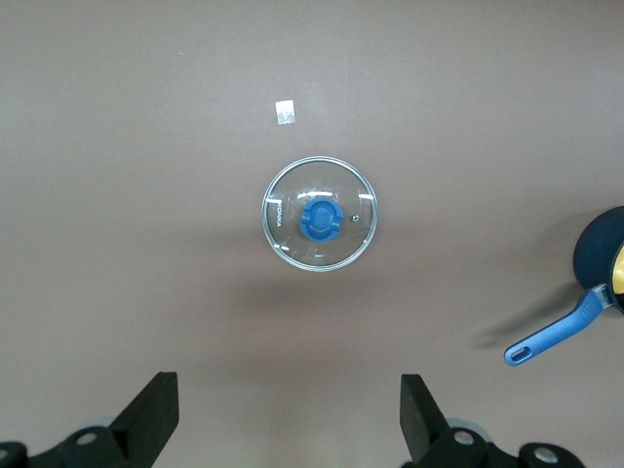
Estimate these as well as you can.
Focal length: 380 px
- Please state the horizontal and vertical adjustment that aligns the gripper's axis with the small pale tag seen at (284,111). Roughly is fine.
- left 3cm, up 21cm
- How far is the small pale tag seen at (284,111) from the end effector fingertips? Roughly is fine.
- 44cm
